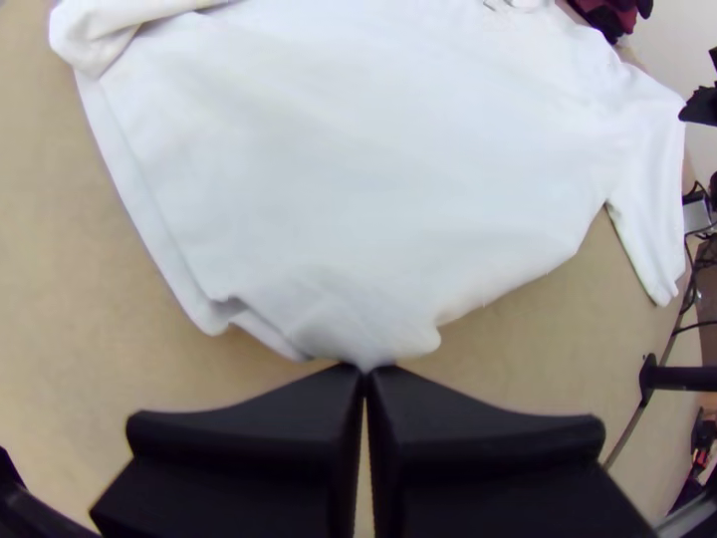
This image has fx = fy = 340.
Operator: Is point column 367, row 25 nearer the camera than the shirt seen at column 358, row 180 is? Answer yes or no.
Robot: No.
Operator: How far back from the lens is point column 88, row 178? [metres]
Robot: 0.150 metres.
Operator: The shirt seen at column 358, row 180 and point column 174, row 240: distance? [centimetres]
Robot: 10.3 centimetres.
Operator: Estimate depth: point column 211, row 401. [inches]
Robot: 6.2 inches.
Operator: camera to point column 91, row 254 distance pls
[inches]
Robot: 5.8 inches.
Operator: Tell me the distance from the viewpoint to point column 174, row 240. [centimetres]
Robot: 16.2 centimetres.
